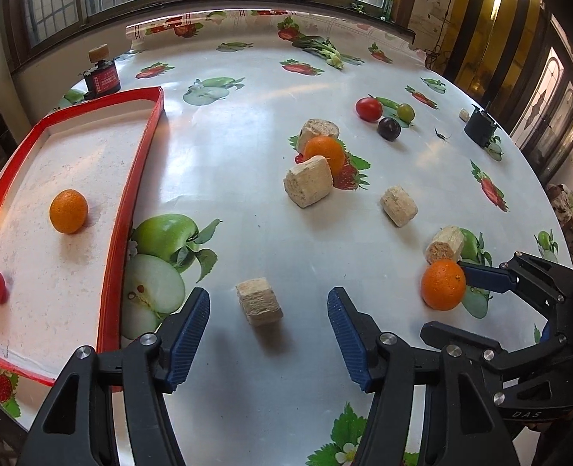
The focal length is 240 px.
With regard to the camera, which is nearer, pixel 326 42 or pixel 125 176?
pixel 125 176

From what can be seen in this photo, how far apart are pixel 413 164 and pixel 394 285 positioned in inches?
6.05

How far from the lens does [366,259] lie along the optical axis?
0.162 metres

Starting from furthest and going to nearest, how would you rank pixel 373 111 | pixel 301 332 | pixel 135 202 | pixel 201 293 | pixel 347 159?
pixel 373 111, pixel 347 159, pixel 135 202, pixel 301 332, pixel 201 293

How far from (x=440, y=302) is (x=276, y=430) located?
12.8cm

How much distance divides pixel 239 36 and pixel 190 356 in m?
0.649

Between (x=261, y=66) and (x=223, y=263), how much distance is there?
13.85 inches

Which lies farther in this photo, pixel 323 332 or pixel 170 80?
pixel 170 80

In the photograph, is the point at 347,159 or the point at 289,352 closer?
the point at 289,352

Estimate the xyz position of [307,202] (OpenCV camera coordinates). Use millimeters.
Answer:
(15, -22, 168)

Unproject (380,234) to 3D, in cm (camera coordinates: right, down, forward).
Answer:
(7.3, 0.1, 17.6)

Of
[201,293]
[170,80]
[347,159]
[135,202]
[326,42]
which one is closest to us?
[201,293]

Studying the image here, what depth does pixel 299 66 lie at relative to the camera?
35.1 cm

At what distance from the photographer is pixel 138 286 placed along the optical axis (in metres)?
0.128

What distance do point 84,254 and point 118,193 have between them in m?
0.059

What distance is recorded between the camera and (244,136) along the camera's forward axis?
0.216 metres

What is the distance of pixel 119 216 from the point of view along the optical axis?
11.9cm

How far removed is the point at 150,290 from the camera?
0.128 metres

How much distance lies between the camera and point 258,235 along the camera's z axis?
0.160 m

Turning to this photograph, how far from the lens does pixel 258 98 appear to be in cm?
26.1

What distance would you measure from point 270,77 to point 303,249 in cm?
28.7

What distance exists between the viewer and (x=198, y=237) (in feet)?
0.501

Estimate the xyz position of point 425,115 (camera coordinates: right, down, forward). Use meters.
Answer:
(0.247, -0.201, 0.328)
